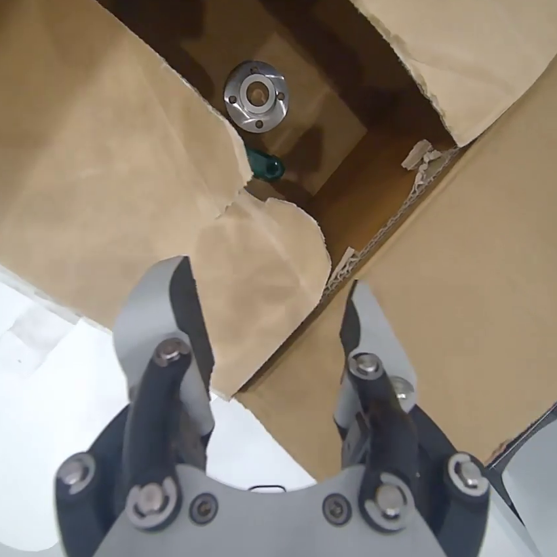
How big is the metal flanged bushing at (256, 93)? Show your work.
Actual span: about 5.9 cm
Endpoints: (256, 61), (256, 132)
Span in the image = 132 - 61 = 71 px
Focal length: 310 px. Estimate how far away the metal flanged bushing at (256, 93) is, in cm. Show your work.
Depth = focal length * actual span / span in the image = 310 * 5.9 / 71 = 25.8 cm
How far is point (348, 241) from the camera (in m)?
0.19
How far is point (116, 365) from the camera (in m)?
0.34
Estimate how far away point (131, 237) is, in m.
0.15
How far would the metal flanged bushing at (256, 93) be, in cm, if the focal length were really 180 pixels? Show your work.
Depth = focal length * actual span / span in the image = 180 * 5.9 / 71 = 15.0 cm
